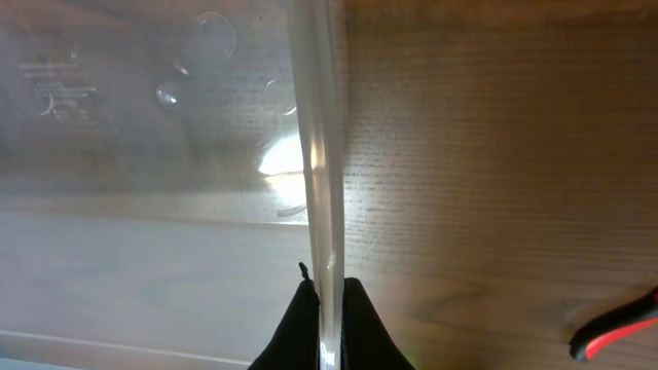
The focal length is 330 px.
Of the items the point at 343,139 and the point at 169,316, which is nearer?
the point at 343,139

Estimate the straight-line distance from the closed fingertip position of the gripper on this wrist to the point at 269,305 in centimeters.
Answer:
20.5

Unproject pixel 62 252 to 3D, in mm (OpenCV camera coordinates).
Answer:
(-216, 56, 271)

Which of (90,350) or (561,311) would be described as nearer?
(561,311)

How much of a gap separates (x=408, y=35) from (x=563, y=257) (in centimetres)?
18.1

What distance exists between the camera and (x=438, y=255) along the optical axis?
231 mm

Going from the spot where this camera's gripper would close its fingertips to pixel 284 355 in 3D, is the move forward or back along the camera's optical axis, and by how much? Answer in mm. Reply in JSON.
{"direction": "back", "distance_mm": 37}

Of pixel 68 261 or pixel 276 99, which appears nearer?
pixel 276 99

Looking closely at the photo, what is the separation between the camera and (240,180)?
0.21 metres

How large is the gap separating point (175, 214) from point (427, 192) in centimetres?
17.1

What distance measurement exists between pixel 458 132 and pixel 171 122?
0.16 meters

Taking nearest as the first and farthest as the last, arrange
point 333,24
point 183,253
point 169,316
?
1. point 333,24
2. point 183,253
3. point 169,316

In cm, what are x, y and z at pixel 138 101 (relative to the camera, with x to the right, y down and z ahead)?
(-10.6, -4.7, 18.8)

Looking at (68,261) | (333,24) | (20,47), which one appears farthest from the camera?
(68,261)

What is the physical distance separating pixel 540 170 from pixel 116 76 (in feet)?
0.79

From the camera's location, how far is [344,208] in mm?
216

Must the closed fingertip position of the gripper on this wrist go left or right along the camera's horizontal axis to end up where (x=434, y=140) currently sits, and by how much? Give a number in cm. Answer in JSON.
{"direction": "right", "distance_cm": 6.0}

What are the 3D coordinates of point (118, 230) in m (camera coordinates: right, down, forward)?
(-0.156, 0.035, 0.249)

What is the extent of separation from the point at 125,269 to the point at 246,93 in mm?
197

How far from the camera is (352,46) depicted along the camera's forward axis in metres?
0.16

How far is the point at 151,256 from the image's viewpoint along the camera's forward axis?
26.2cm

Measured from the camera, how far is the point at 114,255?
0.27m

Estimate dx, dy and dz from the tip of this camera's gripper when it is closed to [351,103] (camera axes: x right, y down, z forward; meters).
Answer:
(0.013, -0.077, 0.081)

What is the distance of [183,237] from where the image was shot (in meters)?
0.25

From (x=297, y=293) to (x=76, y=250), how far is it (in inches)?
10.61

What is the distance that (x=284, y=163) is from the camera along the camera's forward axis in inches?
7.91

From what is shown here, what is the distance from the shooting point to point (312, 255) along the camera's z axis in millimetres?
244
